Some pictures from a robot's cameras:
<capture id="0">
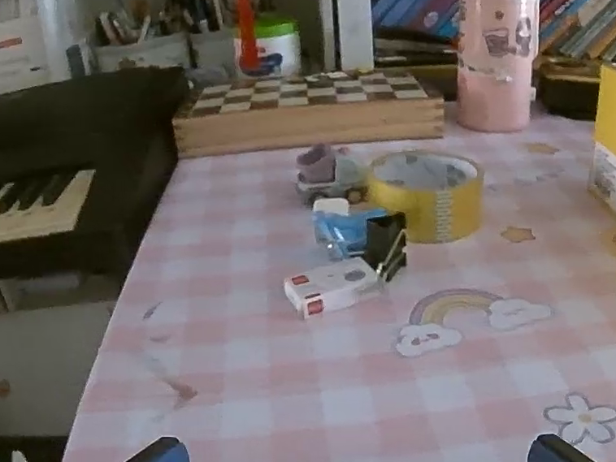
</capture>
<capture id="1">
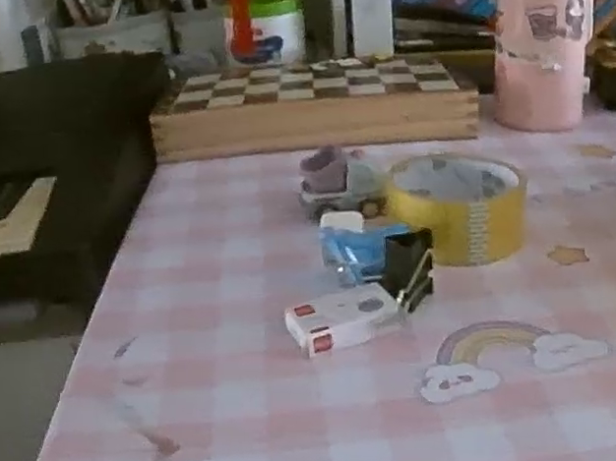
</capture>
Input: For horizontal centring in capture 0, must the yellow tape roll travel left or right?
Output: left
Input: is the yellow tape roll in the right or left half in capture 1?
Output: right
